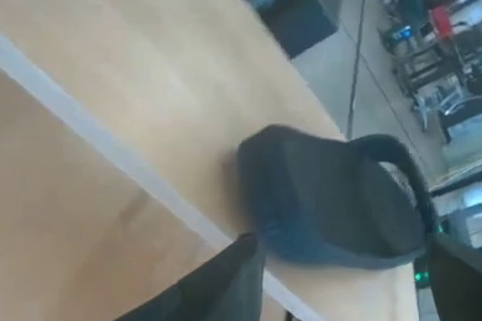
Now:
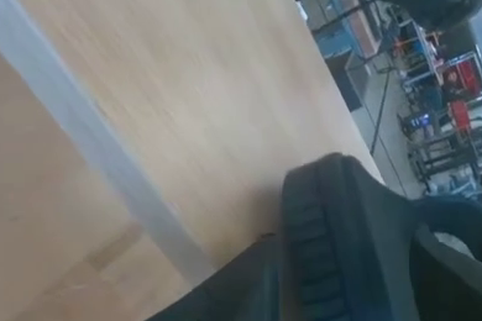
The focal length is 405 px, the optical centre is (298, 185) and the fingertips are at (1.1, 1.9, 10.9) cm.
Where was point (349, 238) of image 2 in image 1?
[283, 197]
